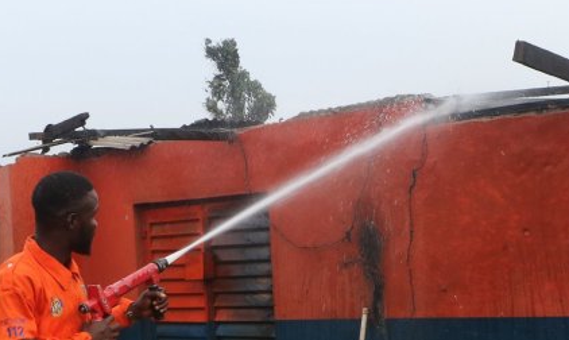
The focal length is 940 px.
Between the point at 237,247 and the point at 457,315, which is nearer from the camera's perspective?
the point at 457,315

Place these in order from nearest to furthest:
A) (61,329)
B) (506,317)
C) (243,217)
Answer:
(61,329), (506,317), (243,217)

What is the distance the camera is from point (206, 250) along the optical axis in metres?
8.24

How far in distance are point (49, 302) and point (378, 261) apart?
387cm

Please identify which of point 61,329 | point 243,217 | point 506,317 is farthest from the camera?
point 243,217

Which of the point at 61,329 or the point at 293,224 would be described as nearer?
the point at 61,329

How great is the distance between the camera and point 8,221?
934 centimetres

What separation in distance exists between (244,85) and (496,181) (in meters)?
20.8

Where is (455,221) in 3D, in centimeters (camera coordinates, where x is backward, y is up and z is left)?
(-682, -38, -125)

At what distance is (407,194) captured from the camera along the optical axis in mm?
7066

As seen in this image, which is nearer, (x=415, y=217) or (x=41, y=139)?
(x=415, y=217)

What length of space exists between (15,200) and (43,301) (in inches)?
231

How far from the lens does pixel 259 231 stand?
26.1ft

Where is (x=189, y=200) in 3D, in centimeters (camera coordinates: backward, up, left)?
(-830, -27, 84)

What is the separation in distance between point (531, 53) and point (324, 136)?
7.56 feet

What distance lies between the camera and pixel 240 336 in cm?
805

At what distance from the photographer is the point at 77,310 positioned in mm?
3813

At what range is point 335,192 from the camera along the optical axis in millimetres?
7398

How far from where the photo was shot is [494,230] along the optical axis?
663 cm

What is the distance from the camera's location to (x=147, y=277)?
415 cm

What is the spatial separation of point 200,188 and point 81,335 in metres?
4.58

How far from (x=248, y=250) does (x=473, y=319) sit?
2180 mm

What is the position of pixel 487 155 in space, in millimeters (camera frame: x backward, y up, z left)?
(-6668, 99, -1447)
